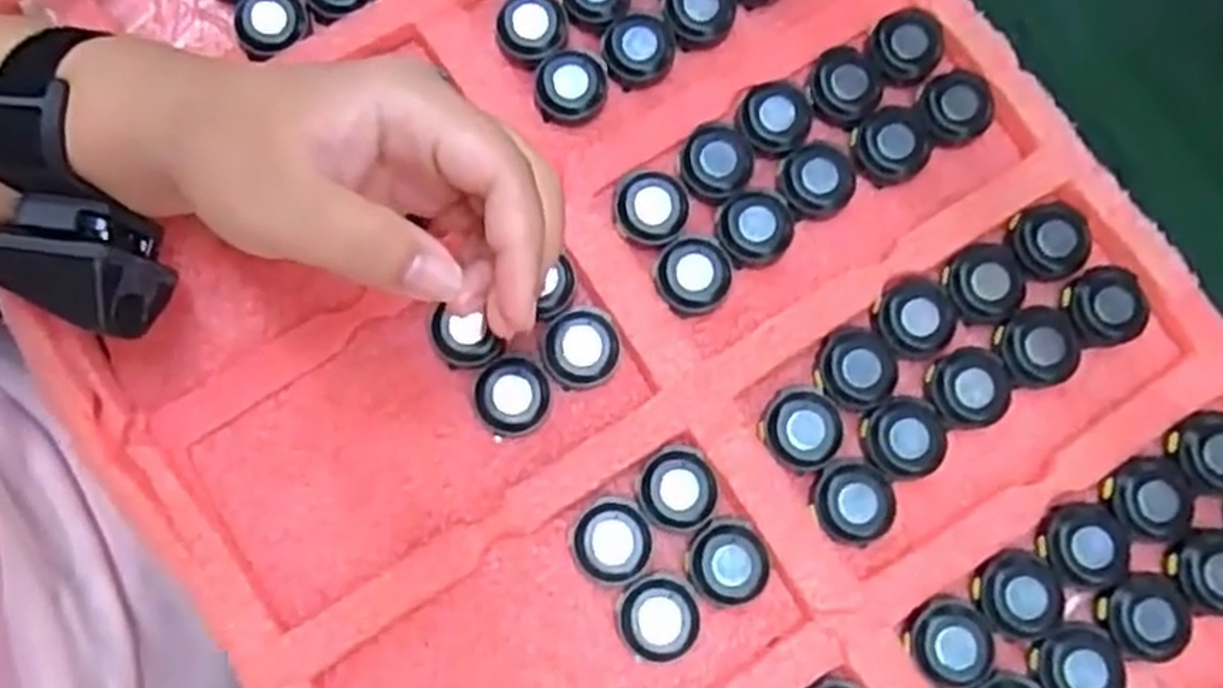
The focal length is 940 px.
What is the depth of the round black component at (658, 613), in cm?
33.5
